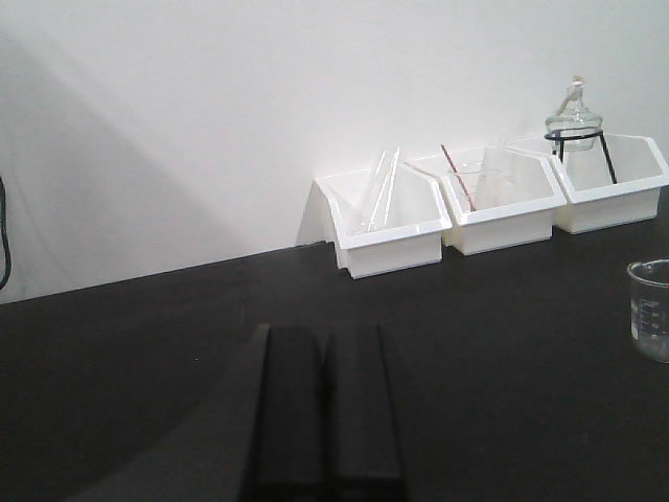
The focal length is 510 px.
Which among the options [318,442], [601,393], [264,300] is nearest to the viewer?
[318,442]

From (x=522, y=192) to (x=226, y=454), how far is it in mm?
785

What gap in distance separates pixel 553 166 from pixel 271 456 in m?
0.746

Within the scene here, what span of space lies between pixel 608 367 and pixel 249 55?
0.654 metres

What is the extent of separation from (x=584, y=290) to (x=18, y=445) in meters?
0.588

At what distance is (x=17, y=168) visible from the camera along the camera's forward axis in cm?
81.5

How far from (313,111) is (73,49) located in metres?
0.374

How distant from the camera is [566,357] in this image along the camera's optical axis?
460 mm

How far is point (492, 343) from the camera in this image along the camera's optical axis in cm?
50.2

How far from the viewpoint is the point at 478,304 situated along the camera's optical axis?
584 millimetres

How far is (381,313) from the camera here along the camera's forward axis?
60.3 centimetres

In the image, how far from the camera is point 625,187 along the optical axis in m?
0.719

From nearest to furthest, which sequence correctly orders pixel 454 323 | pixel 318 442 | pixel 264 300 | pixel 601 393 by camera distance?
pixel 318 442 < pixel 601 393 < pixel 454 323 < pixel 264 300

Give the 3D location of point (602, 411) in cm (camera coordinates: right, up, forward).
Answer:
(20.6, -13.6, 38.7)

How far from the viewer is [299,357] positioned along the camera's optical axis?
10.3 cm

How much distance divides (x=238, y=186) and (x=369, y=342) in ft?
2.584

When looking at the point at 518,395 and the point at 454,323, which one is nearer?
the point at 518,395

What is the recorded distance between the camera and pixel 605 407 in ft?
1.281

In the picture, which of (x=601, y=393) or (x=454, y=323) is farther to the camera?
(x=454, y=323)

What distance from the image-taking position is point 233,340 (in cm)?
59.9

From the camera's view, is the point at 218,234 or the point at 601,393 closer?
the point at 601,393

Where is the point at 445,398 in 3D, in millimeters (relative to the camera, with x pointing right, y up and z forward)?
(101, -142, 431)

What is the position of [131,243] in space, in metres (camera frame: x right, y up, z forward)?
(-0.323, -0.026, 0.870)
